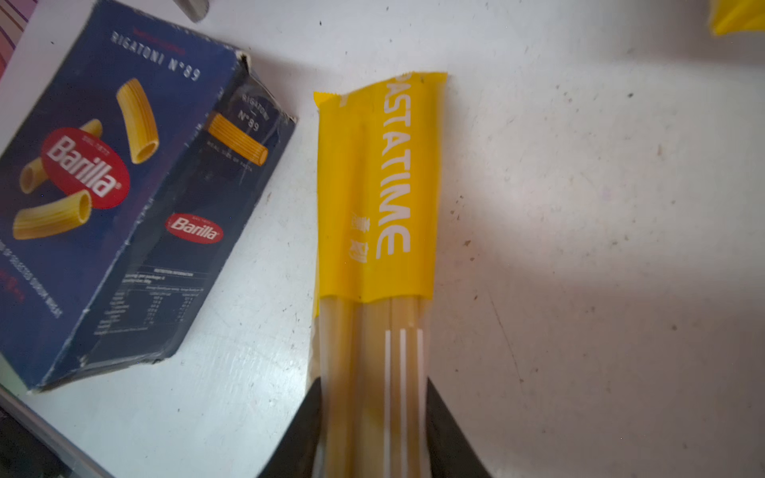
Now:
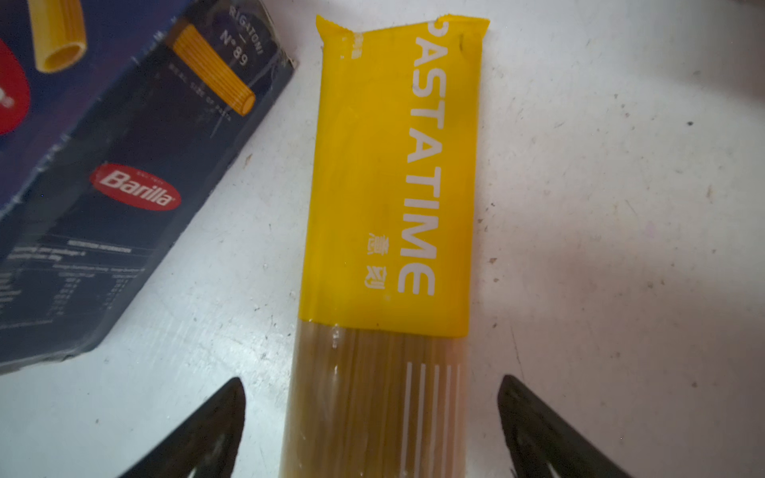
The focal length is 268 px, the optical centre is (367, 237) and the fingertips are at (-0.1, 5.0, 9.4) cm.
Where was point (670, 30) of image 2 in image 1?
[599, 23]
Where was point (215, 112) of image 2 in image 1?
[240, 166]
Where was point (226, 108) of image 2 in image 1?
[248, 162]
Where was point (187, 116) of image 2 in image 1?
[221, 173]
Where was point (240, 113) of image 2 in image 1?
[258, 164]
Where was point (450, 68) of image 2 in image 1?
[414, 93]
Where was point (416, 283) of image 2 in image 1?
[391, 244]
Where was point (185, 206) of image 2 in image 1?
[226, 238]
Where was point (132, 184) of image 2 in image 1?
[190, 226]
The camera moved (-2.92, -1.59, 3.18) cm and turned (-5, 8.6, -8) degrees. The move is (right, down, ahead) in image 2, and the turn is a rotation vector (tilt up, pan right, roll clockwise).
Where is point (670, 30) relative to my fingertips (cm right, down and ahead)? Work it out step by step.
In image 1: (599, 23)
Lens distortion: small
Corrected for the turn = (599, 23) rotated by (5, -8.6, 8) degrees = (575, 42)
Disparity in x = 575 - 670 = -95 px
Pixels from centre = 575 - 367 = 208 px
Depth = (focal length × move right - pixels from centre × move ahead) / disparity = (268 × (-2.92) - 208 × 3.18) / (-95) = (-782.56 - 661.44) / (-95) = -1444 / (-95) = 15.2 cm
Right of the camera ≈ 17.2 cm
Down from the camera ≈ -11.0 cm
Offset = (right, down, depth) - fingertips = (17.2, -11.0, 15.2) - (-0.1, 5.0, 9.4) = (17.3, -16.0, 5.8) cm
If I closed now, would that point be between the fingertips? no
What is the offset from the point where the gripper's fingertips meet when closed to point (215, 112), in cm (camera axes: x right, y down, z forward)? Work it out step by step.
In image 1: (240, 166)
Lens distortion: small
Corrected for the turn = (240, 166) rotated by (5, -8.6, 8) degrees = (196, 110)
Disparity in x = 196 - 215 = -19 px
Pixels from centre = 196 - 367 = -171 px
Depth = (focal length × move right - pixels from centre × move ahead) / disparity = (268 × (-2.92) - (-171) × 3.18) / (-19) = (-782.56 - (-543.78)) / (-19) = -238.78 / (-19) = 12.6 cm
Right of the camera ≈ -7.1 cm
Down from the camera ≈ -5.6 cm
Offset = (right, down, depth) - fingertips = (-7.1, -5.6, 12.6) - (-0.1, 5.0, 9.4) = (-7.0, -10.6, 3.2) cm
If I closed now, would that point be between the fingertips? no
